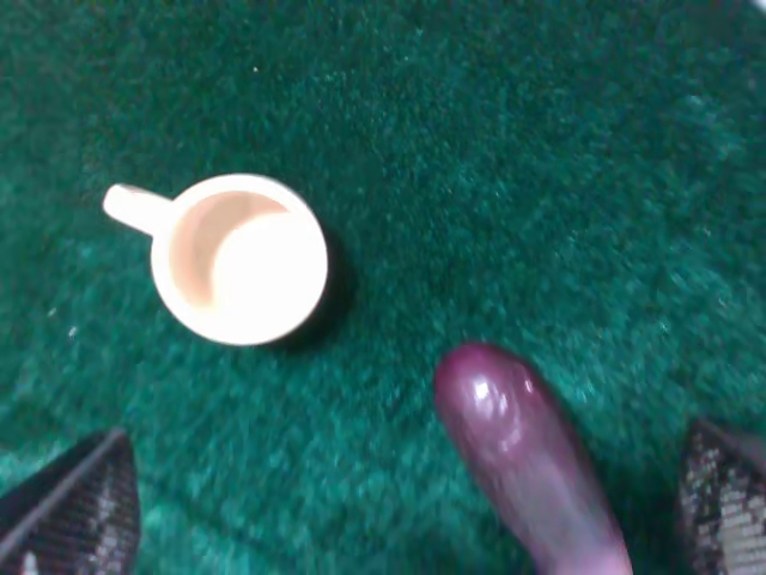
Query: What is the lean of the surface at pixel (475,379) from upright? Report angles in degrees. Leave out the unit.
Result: 64
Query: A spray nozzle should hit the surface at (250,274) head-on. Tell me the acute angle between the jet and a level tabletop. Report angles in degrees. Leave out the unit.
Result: 83
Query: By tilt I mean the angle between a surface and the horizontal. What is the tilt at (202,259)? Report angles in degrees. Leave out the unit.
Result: 60
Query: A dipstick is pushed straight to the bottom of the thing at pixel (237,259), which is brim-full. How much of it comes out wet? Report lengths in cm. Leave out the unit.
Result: 3
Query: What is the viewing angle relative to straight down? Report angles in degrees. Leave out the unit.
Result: 13
